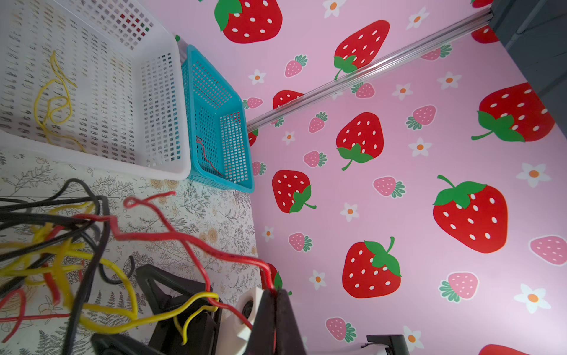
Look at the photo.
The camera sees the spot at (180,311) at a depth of 20.1 centimeters.
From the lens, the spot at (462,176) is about 59.6 centimeters away.
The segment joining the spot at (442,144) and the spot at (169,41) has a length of 81.7 centimeters.
